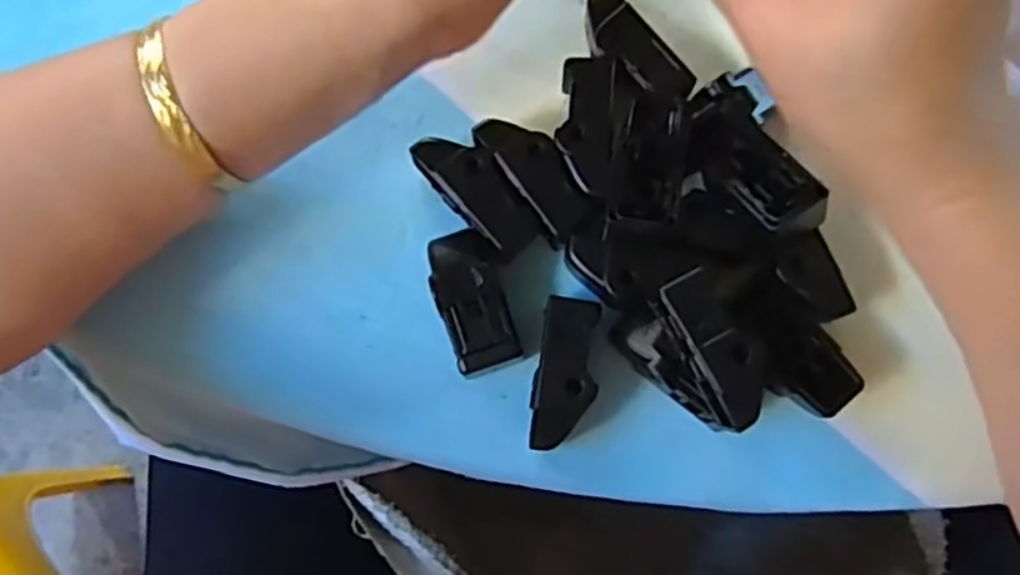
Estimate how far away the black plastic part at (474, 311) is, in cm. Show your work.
Edge pixels: (452, 233), (496, 366)
Actual size ≈ 4.7 cm
Size in pixels = √((496 - 452)² + (366 - 233)²) = 140 px
Focal length ≈ 830 px
Depth = focal length · actual size / size in pixels = 830 · 4.7 / 140 = 27.9 cm
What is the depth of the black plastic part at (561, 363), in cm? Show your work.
Edge pixels: (572, 297), (551, 450)
Actual size ≈ 5.0 cm
Size in pixels = √((572 - 551)² + (450 - 297)²) = 154 px
Depth = focal length · actual size / size in pixels = 830 · 5.0 / 154 = 26.9 cm
